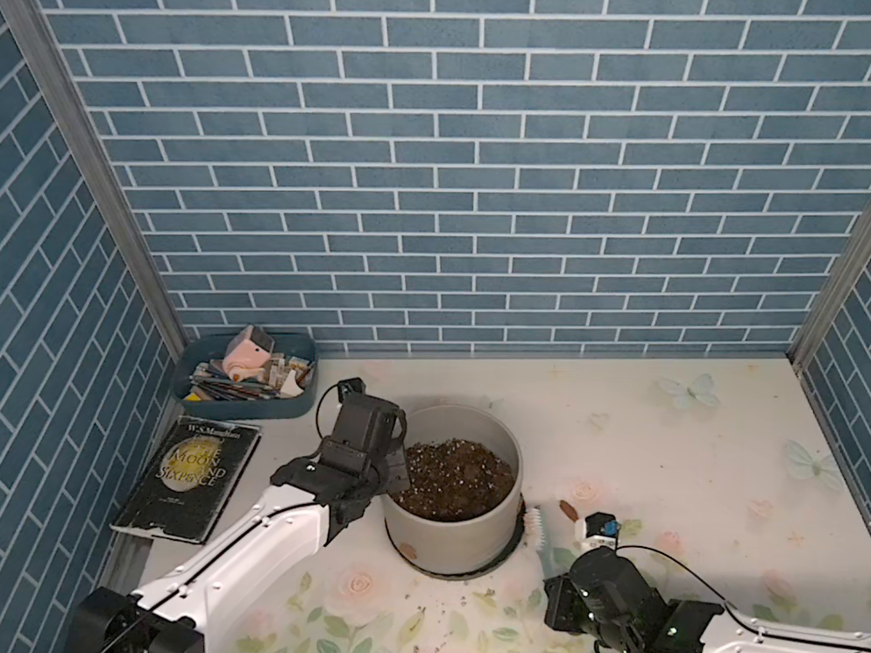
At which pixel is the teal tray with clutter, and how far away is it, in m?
(247, 373), 1.133 m
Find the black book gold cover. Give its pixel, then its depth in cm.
(180, 495), 101.2 cm
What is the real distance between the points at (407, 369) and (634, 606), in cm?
69.6
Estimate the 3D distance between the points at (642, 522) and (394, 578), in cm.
39.2
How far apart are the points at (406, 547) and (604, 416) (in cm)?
45.4
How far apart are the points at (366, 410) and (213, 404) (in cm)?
58.5
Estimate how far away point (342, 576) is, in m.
0.94
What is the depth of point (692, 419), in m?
1.16
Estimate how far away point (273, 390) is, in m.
1.12
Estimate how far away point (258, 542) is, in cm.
53.6
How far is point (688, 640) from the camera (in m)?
0.62
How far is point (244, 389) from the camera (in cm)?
112.8
